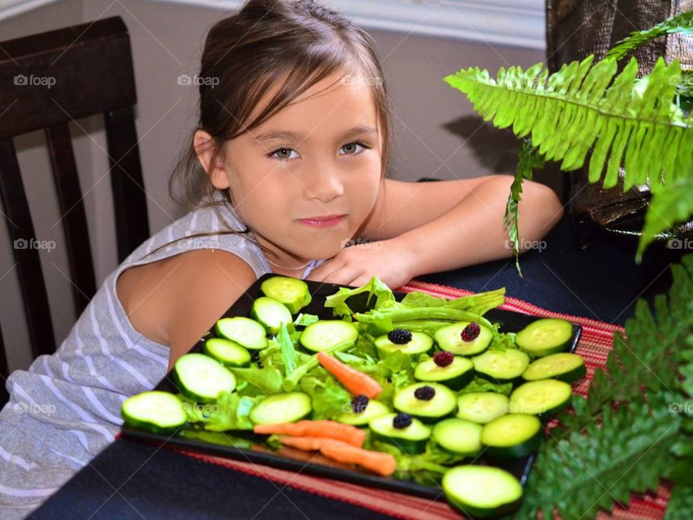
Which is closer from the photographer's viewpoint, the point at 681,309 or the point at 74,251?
the point at 681,309

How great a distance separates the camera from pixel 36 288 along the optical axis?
132cm

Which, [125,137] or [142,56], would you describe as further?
[142,56]

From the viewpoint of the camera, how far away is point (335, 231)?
1.12m

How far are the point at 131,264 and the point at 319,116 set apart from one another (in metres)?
0.33

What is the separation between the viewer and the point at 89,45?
3.99 ft

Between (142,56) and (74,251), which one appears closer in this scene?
(74,251)

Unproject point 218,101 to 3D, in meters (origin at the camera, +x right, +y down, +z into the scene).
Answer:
(-0.17, -0.20, 1.13)

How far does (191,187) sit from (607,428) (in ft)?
2.96

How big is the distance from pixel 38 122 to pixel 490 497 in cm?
87

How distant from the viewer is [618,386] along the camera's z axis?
64cm

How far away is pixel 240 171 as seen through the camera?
1126mm

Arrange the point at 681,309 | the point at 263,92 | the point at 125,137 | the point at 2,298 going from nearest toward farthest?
1. the point at 681,309
2. the point at 263,92
3. the point at 125,137
4. the point at 2,298

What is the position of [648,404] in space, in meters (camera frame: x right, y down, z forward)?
(0.21, 0.10, 0.61)

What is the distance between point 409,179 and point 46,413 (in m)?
0.82

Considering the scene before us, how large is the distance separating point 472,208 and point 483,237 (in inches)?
3.5

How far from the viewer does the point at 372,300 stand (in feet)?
2.94

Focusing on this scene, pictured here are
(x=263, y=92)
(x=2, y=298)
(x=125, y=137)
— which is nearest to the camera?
(x=263, y=92)

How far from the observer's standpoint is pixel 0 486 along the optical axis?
41.8 inches

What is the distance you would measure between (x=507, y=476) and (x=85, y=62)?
0.88 meters

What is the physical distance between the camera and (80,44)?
120 centimetres

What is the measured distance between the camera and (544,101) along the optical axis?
2.43 ft

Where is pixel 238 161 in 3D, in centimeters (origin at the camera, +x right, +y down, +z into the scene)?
(-14, -13, 113)
